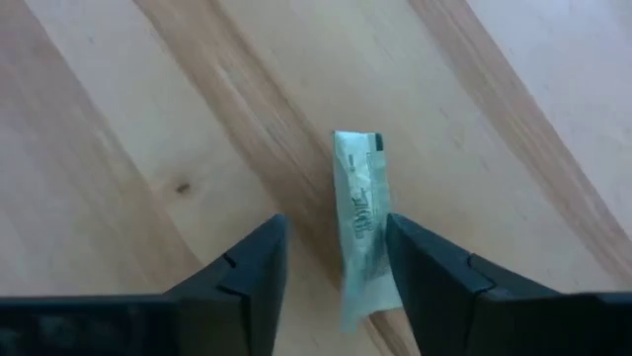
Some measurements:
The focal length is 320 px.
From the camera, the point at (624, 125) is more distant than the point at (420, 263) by 3.4 cm.
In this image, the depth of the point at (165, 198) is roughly 10.9 cm.
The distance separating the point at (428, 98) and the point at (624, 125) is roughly 7.3 cm.
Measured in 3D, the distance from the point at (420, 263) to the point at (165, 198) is 8.4 cm.
